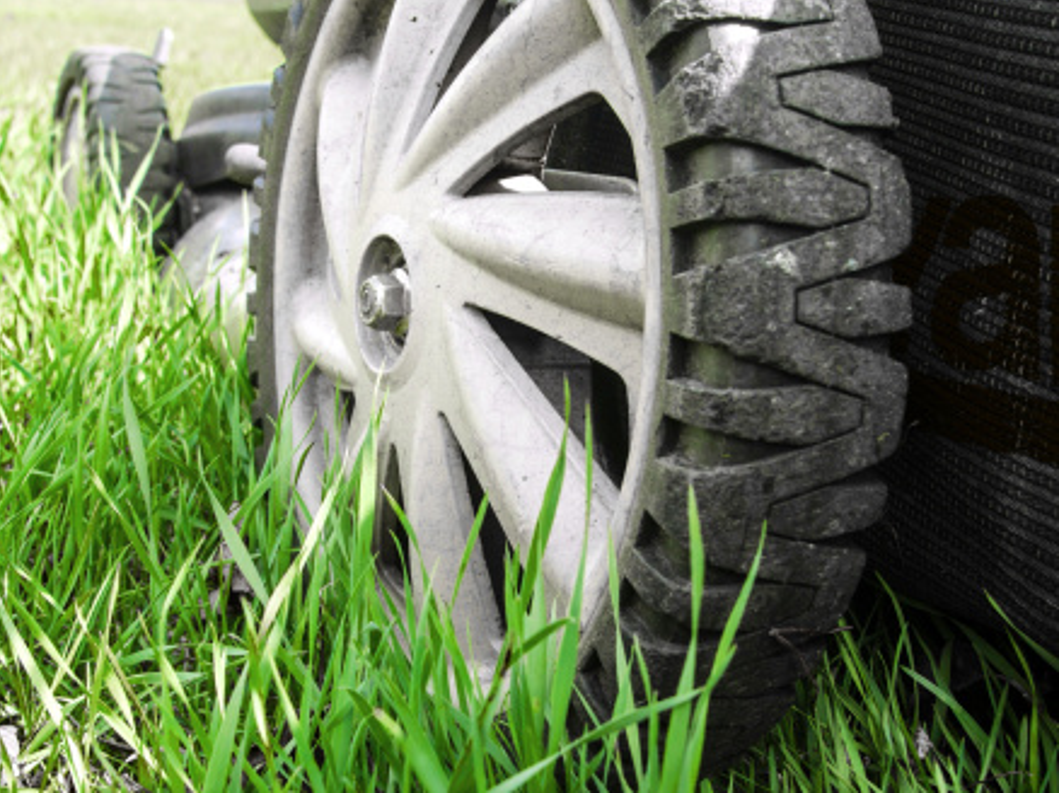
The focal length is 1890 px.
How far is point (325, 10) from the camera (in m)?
0.98
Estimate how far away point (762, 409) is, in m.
0.75
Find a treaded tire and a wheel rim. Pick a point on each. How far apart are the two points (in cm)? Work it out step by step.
Treaded tire: at (119, 119), depth ~ 150.2 cm
Wheel rim: at (73, 146), depth ~ 147.1 cm
Difference across the image ~ 3.9 cm
Depth difference = 150.2 - 147.1 = 3.1 cm
Straight-line distance = sqrt(difference across the image**2 + depth difference**2) = sqrt(3.9**2 + 3.1**2) = 5.0 cm
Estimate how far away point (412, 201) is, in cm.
90.9
